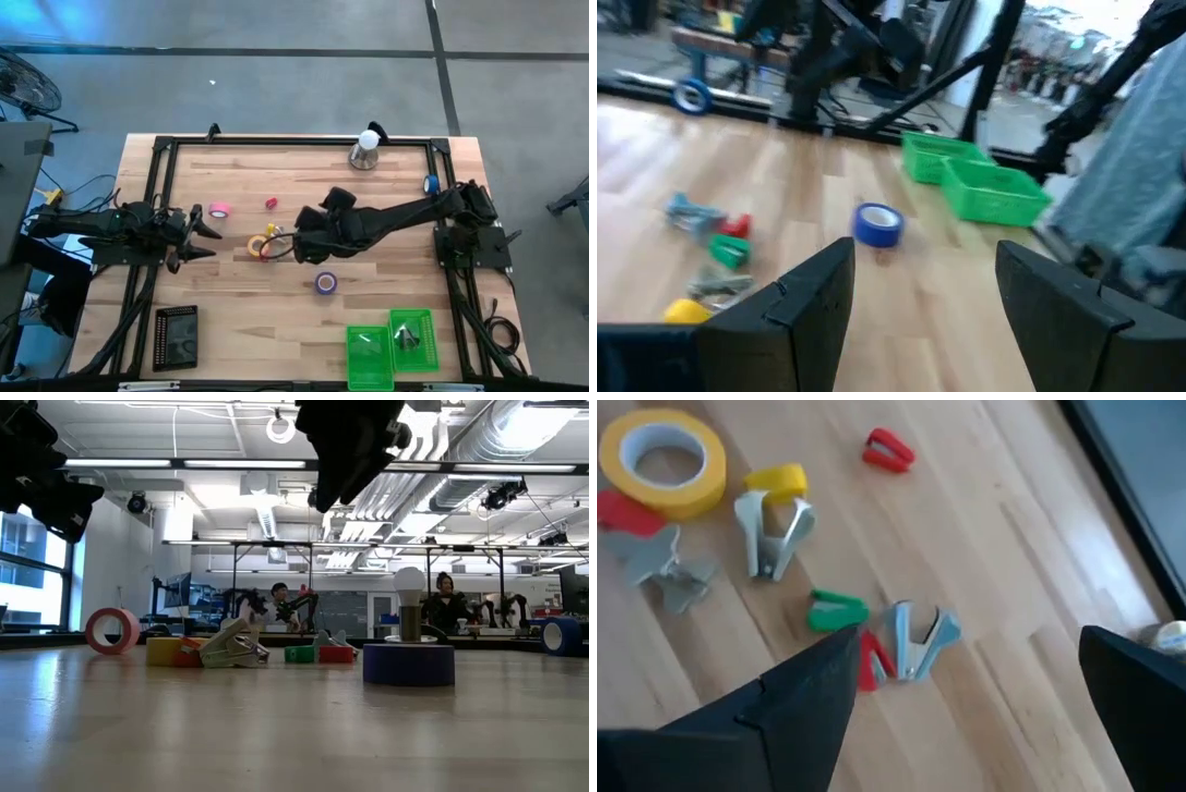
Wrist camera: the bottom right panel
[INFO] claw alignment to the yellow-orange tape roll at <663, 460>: Left 188 millimeters, up 35 millimeters.
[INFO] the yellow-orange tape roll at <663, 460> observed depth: 247 millimeters.
